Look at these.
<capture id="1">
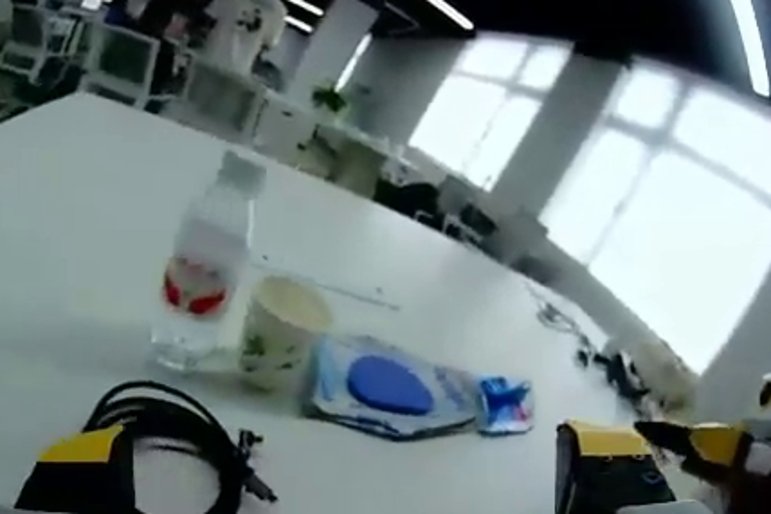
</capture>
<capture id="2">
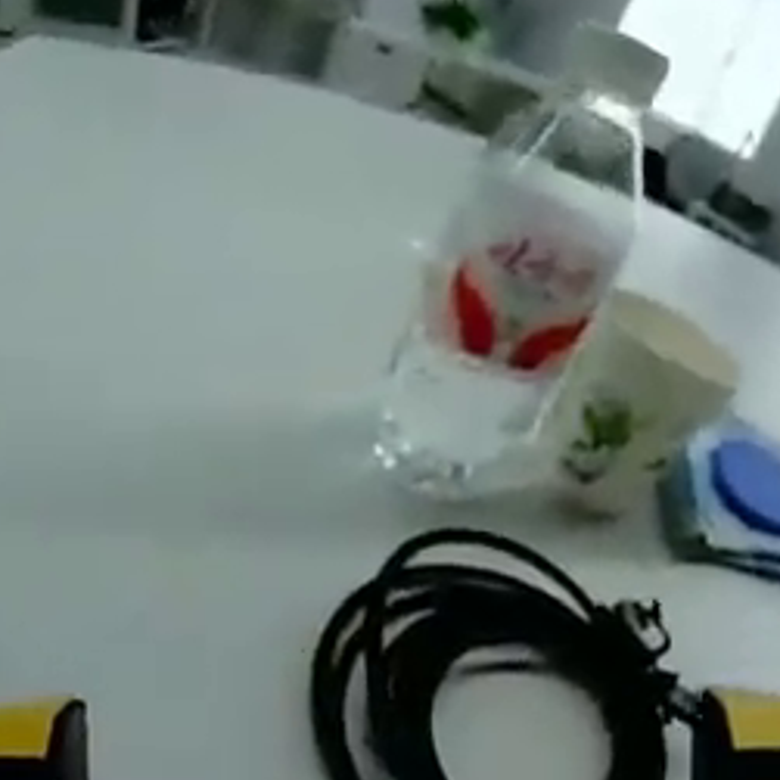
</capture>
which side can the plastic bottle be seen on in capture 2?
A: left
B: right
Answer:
B
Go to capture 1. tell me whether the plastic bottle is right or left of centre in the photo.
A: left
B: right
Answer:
A
